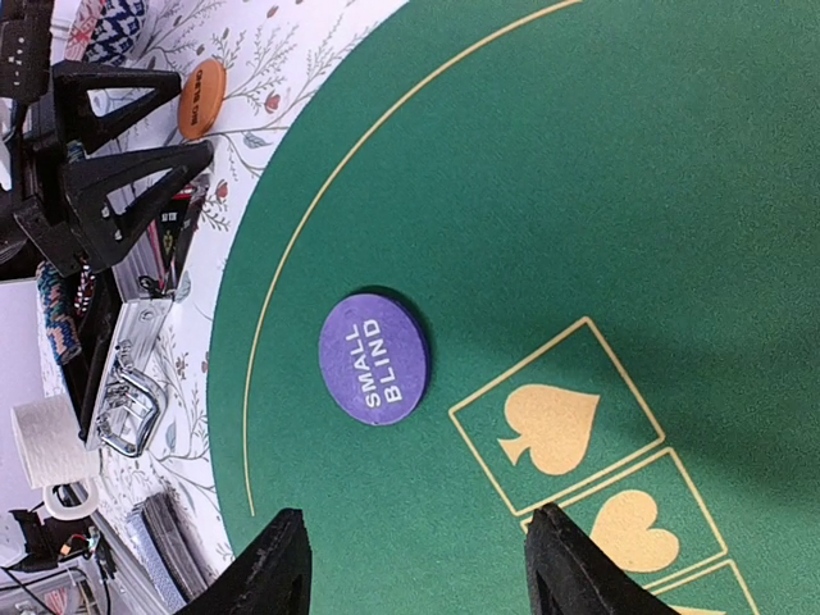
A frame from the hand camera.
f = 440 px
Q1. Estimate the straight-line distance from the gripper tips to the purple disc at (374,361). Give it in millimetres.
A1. That's about 67 millimetres.

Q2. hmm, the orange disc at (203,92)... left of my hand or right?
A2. I'm going with left.

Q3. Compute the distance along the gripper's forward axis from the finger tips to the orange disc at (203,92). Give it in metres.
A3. I'd say 0.178 metres.

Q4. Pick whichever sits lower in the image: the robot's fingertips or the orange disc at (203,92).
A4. In the image, the robot's fingertips appear lower than the orange disc at (203,92).

